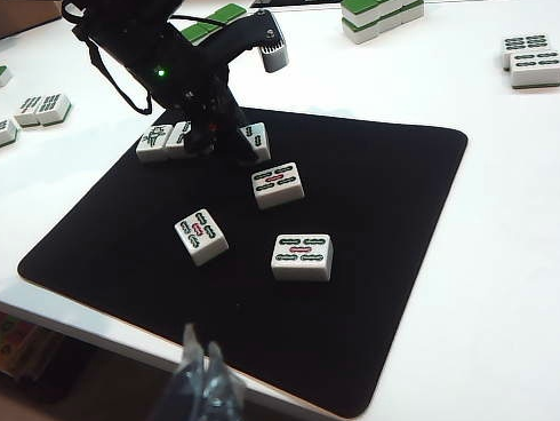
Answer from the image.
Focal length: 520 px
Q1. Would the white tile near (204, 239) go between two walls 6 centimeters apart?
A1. yep

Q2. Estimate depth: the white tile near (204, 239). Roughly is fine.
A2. about 44 centimeters

